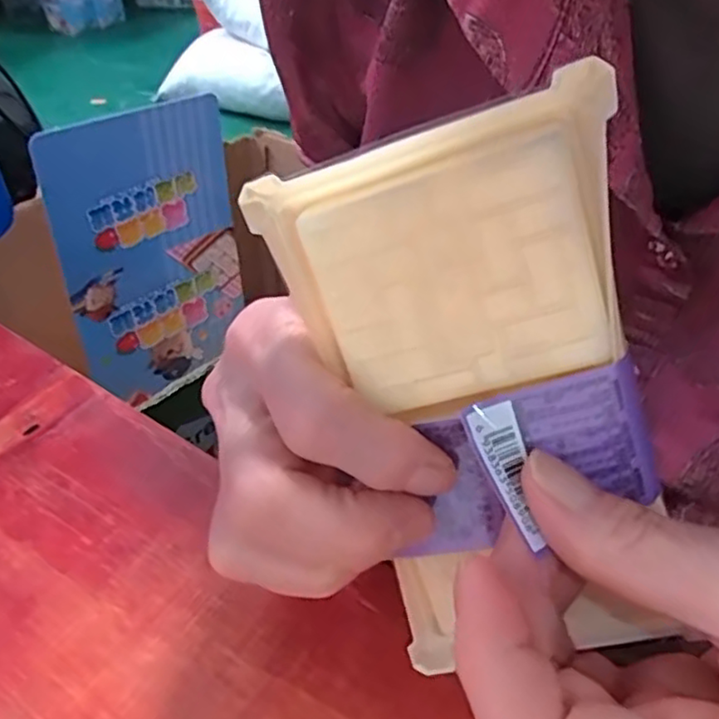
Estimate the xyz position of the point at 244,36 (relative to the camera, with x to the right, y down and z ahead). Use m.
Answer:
(-0.411, -1.156, 2.379)

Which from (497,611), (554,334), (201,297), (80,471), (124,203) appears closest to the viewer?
(497,611)

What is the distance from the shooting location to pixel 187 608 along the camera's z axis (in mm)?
216

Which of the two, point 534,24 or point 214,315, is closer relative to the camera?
point 534,24

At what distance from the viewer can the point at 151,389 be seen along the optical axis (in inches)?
21.55

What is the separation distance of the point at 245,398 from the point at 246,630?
8.8 centimetres

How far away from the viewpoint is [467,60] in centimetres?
25.7

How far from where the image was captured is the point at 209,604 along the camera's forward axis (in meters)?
0.217

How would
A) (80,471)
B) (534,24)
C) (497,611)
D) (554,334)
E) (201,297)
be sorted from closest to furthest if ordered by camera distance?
(497,611), (554,334), (534,24), (80,471), (201,297)

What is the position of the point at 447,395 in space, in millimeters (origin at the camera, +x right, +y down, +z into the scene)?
(21, 9, 157)

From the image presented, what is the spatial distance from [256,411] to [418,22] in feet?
0.525

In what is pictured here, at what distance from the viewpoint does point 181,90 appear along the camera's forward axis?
2.425m

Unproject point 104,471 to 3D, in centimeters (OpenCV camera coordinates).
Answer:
(-10.1, 4.4, 26.0)

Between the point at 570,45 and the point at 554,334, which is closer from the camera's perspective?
the point at 554,334

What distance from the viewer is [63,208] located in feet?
1.400

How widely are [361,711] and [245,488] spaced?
3.58 inches

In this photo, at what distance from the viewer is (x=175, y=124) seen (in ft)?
1.492

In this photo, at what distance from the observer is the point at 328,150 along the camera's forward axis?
0.330 metres

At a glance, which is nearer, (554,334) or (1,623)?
(554,334)

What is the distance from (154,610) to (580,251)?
17.3 cm

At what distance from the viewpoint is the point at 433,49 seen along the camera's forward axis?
251mm

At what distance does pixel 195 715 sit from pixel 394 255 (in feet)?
0.480
